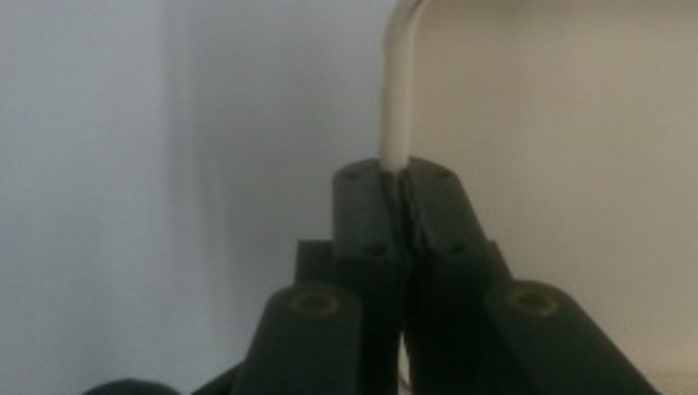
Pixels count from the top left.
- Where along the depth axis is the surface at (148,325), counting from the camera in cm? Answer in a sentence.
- The surface at (148,325) is at a depth of 13.8 centimetres.
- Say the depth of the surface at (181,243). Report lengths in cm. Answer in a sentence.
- In camera coordinates, the surface at (181,243) has a depth of 14.2 centimetres.
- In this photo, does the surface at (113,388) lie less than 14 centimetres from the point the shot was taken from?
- Yes.
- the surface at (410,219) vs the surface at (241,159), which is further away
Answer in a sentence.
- Of the surface at (410,219) and the surface at (241,159), the more distant from the viewpoint is the surface at (241,159).
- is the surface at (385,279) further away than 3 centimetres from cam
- Yes.
